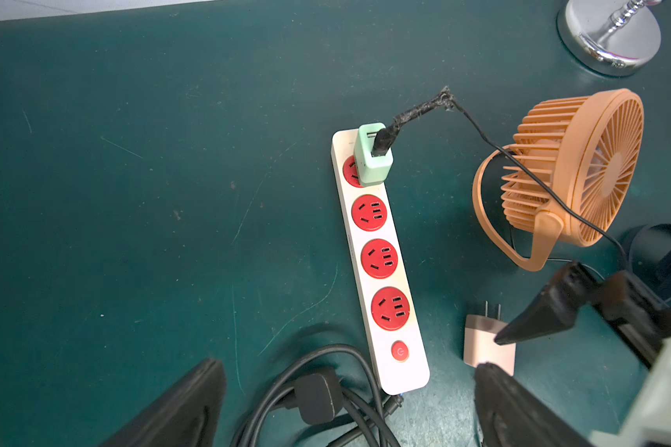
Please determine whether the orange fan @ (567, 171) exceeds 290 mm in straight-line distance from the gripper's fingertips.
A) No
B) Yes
A) No
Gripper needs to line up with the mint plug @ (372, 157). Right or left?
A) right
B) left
A) right
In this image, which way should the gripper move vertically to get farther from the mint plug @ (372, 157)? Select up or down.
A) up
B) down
B) down
